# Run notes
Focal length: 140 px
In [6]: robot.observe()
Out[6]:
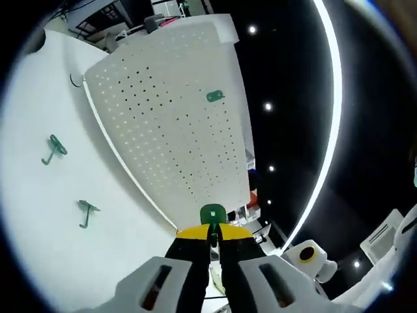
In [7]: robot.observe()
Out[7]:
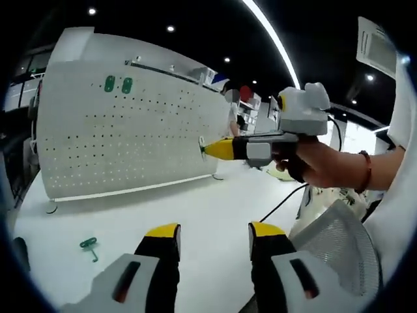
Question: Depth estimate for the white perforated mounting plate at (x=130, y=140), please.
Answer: 0.338 m

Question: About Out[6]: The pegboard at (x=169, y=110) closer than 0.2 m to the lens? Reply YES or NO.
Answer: NO

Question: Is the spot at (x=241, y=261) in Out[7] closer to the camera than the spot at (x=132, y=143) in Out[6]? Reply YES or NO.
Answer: YES

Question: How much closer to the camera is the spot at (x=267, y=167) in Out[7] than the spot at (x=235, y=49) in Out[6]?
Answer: 1.190 m

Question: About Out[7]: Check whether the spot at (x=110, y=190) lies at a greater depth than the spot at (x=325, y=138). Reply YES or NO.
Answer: NO

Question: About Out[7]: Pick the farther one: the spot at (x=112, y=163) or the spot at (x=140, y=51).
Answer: the spot at (x=140, y=51)

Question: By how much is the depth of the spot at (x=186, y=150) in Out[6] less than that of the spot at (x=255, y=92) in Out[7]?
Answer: 4.297 m

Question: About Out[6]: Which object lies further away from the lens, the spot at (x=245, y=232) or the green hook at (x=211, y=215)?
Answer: the green hook at (x=211, y=215)

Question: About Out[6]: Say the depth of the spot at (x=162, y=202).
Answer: 0.458 m

